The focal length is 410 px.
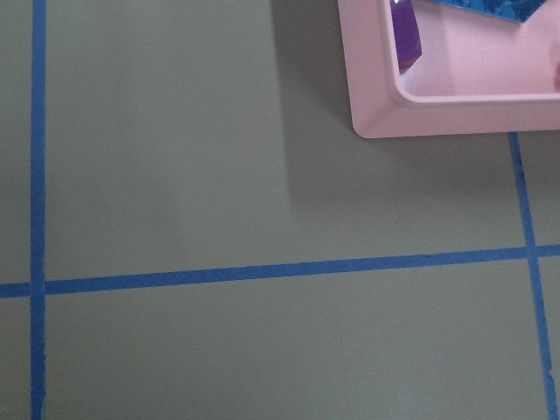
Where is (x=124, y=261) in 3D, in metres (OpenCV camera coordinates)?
(-0.117, 0.037, 0.305)

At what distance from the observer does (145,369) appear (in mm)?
298

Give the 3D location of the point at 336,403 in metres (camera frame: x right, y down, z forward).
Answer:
(0.043, 0.149, 0.316)

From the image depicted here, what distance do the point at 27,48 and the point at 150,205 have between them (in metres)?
0.15

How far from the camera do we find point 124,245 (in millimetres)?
306

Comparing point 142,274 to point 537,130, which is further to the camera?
point 537,130

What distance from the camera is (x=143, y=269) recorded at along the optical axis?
30.7 centimetres

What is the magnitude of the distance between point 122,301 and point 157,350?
0.147 ft

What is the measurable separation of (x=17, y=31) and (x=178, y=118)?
140 mm

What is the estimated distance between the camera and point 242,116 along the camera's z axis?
0.33 metres

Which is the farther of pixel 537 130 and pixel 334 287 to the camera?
pixel 537 130

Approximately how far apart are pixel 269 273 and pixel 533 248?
0.776 feet

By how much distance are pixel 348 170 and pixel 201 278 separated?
5.86 inches

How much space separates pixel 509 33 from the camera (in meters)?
0.38

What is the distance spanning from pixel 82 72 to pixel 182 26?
87 mm

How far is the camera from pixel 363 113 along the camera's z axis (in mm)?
315

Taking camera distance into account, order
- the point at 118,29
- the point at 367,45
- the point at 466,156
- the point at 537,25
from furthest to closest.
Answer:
the point at 537,25 → the point at 466,156 → the point at 118,29 → the point at 367,45

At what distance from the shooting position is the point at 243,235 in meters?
0.32

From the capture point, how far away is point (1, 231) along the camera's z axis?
29.4cm

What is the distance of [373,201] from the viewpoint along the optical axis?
0.34 m

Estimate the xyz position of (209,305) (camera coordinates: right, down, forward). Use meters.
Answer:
(-0.054, 0.071, 0.311)

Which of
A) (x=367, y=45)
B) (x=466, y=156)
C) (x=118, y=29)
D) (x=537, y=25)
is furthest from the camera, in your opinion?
(x=537, y=25)

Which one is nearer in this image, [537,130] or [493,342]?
[493,342]
